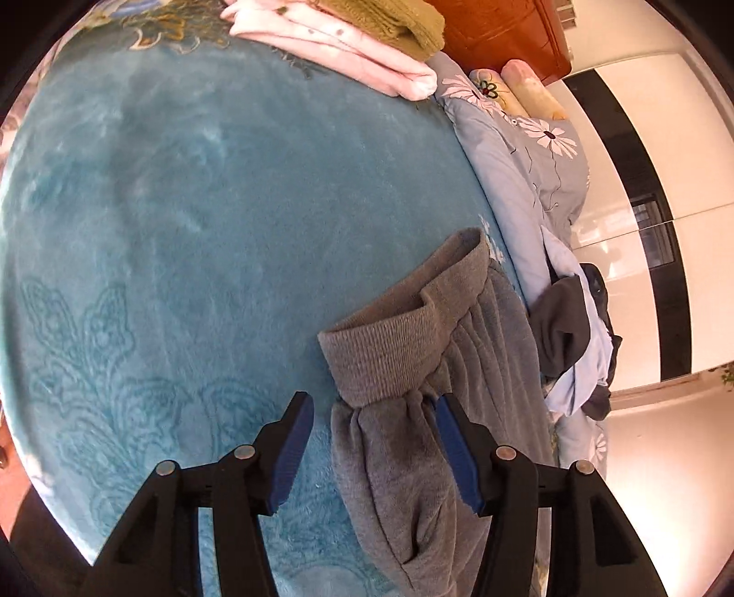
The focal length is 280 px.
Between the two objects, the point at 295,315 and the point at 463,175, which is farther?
the point at 463,175

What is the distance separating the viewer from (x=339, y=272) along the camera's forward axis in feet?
0.55

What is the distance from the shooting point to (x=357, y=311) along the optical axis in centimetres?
16.9

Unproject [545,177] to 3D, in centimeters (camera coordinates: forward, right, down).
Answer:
(64.0, 51.7, -43.2)

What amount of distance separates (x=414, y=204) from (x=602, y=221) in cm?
170.1

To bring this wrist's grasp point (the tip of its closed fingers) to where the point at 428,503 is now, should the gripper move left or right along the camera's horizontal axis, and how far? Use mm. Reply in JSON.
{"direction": "right", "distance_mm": 30}

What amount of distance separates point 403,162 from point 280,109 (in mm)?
143

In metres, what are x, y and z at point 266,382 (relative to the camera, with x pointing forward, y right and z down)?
(0.121, -0.048, 0.027)

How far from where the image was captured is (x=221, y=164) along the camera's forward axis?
121mm

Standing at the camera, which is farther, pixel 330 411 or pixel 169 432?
pixel 330 411

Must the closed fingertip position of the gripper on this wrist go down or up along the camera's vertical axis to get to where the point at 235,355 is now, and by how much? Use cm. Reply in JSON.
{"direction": "up", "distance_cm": 2.0}

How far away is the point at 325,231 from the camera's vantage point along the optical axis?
0.17 metres

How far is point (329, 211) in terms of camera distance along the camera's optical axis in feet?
0.56

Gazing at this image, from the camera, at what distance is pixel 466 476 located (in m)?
0.07

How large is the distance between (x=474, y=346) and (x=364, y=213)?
13.4 cm

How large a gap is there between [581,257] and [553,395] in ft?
4.90

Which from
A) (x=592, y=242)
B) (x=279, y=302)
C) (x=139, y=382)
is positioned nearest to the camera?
(x=139, y=382)

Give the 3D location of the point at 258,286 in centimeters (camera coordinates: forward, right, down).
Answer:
(12.8, -5.4, -1.7)

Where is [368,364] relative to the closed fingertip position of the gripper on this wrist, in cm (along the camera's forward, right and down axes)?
(1.0, -0.2, -1.4)

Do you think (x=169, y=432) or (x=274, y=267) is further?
(x=274, y=267)

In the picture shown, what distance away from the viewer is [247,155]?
13.3 cm

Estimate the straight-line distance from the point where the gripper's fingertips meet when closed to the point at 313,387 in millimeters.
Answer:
30

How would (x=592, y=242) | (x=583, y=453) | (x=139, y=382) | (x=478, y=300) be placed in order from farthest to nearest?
(x=592, y=242), (x=583, y=453), (x=478, y=300), (x=139, y=382)

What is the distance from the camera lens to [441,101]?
421mm

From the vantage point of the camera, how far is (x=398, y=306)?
186 mm

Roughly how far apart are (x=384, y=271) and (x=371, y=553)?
7.15 inches

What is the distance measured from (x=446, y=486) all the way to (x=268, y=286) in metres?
0.14
